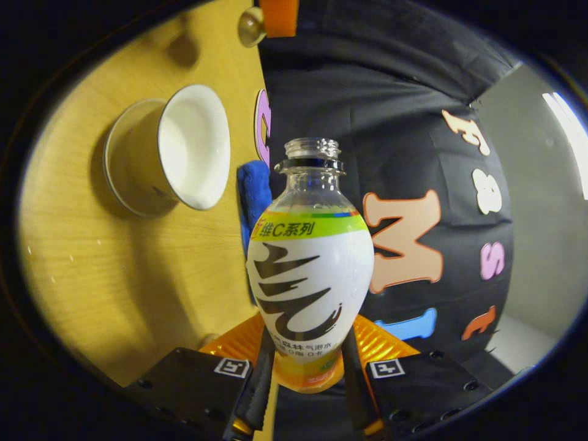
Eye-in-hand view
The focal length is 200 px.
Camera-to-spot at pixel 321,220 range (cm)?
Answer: Around 8 centimetres.
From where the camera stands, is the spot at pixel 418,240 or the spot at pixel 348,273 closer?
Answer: The spot at pixel 348,273.
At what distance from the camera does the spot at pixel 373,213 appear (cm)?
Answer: Around 65 centimetres.
